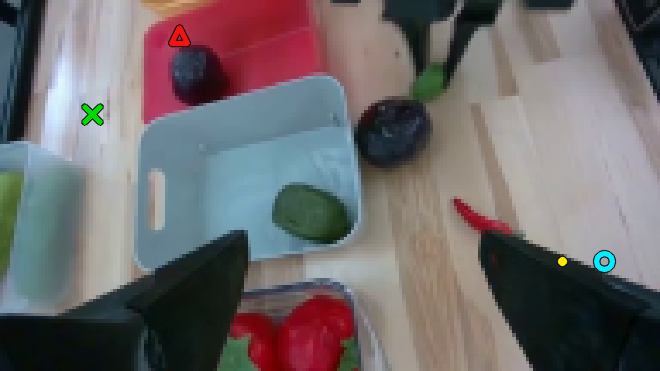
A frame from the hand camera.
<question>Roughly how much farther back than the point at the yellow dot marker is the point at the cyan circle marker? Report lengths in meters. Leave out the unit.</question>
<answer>0.175</answer>
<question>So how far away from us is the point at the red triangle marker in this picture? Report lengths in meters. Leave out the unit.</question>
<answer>0.368</answer>
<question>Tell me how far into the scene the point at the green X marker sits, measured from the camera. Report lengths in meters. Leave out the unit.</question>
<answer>0.443</answer>
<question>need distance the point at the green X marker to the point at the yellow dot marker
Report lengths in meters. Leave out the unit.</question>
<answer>0.537</answer>
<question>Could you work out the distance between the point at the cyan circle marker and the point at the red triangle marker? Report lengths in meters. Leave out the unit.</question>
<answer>0.457</answer>
